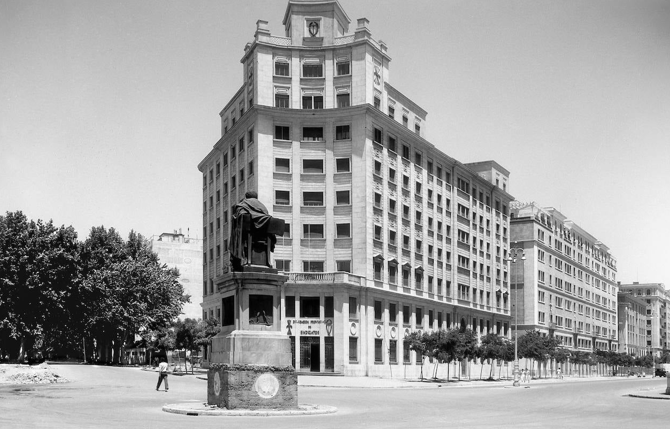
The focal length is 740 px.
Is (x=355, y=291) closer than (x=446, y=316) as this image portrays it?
Yes

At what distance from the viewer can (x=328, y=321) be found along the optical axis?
60.6 metres

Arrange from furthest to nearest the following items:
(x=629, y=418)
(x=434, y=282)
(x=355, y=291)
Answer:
(x=434, y=282), (x=355, y=291), (x=629, y=418)

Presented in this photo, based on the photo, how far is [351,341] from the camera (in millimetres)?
61071

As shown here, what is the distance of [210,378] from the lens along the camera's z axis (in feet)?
74.9

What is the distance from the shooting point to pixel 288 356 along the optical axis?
73.7ft

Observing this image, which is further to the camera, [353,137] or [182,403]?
[353,137]

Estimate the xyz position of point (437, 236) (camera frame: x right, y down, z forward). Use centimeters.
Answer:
(1063, 230, 7603)

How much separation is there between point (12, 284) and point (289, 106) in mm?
27911

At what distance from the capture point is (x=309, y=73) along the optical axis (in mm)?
64404

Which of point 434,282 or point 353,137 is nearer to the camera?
point 353,137

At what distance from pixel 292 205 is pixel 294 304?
27.4ft

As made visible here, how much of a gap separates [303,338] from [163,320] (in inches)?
870

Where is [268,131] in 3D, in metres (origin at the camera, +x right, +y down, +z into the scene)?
(-5.69, -7.08, 62.60)

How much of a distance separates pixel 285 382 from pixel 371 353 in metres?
41.5

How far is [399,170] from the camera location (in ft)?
224

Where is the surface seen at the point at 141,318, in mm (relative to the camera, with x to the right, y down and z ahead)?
(-18993, 10180, 72721)

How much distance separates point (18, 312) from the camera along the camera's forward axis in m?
62.5

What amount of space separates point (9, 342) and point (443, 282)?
42079 millimetres

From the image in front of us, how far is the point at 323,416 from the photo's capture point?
21209 mm

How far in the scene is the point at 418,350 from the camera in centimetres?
6386

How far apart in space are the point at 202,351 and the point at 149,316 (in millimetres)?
8670

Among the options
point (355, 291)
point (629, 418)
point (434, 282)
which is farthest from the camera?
point (434, 282)
